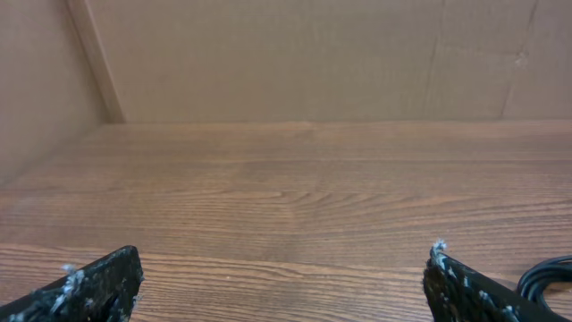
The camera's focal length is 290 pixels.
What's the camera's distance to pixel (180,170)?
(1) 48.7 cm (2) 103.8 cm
(1)
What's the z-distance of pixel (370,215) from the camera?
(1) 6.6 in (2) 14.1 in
(2)
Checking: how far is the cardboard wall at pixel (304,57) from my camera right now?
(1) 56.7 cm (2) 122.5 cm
(1)
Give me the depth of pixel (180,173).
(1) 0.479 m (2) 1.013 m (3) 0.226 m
(1)
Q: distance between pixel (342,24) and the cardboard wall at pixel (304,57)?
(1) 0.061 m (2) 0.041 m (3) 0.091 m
(3)
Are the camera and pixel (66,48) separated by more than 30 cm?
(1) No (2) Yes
(2)
